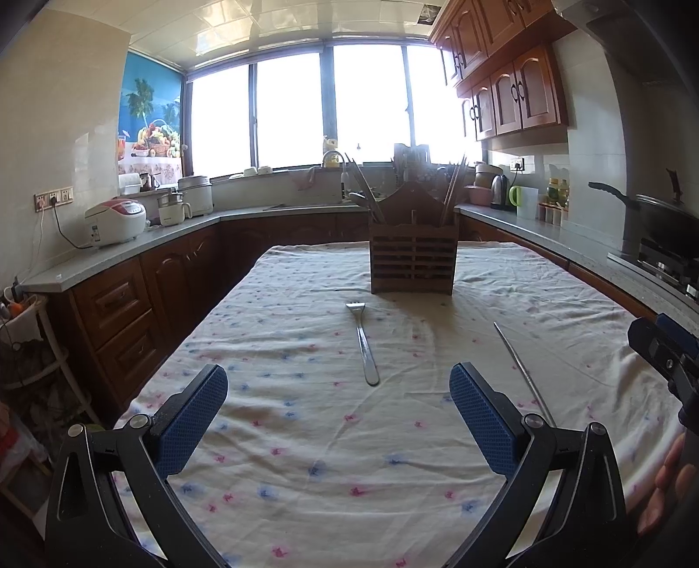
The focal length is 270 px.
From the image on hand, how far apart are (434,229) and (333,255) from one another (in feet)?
1.067

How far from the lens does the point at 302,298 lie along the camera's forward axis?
43.5cm

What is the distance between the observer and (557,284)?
0.430 metres

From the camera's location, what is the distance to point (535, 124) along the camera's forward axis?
809 mm

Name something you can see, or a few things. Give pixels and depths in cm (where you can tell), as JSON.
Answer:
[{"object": "single metal chopstick", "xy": [522, 368], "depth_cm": 23.3}, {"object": "metal fork", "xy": [363, 343], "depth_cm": 31.1}, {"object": "stove", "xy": [666, 268]}, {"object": "floral tablecloth", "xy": [331, 454], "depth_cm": 17.1}, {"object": "rice cooker", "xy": [115, 219], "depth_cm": 87.7}, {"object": "wooden utensil caddy", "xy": [413, 258], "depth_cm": 41.5}]

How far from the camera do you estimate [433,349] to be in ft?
0.946

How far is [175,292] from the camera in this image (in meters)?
1.096

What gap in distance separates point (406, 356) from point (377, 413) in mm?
89

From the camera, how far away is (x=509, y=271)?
0.512 meters

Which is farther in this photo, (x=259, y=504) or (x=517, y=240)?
(x=517, y=240)

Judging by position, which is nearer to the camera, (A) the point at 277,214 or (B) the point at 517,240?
(B) the point at 517,240

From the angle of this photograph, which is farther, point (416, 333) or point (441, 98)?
point (441, 98)

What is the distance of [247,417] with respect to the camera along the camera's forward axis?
0.205 metres

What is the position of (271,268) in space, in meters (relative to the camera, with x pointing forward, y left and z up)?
(0.594, 0.146, 0.040)

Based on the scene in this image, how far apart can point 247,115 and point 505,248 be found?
2221 mm

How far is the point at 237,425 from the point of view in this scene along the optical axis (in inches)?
7.71

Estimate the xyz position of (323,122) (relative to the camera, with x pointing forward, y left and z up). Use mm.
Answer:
(1891, 107, 1329)

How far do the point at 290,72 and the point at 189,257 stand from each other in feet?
5.902
